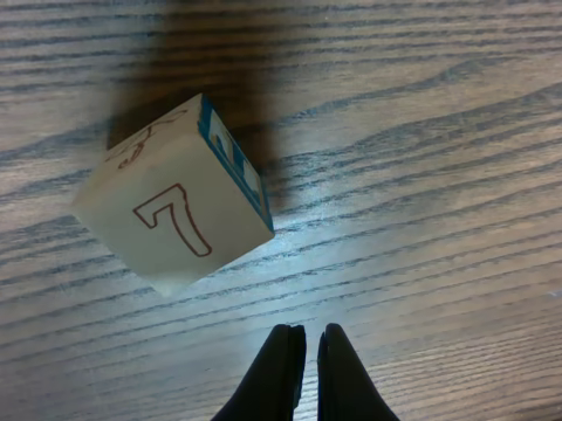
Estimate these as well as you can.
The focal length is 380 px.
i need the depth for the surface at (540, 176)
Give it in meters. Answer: Roughly 0.121 m
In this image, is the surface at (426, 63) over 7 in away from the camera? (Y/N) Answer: N
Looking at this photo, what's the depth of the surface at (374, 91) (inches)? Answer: Roughly 3.9 in
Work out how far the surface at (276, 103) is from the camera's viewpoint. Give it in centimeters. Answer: Roughly 9.9 cm
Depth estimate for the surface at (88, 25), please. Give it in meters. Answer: Roughly 0.085 m
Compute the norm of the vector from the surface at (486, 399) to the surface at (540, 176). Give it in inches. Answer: Roughly 5.0 in
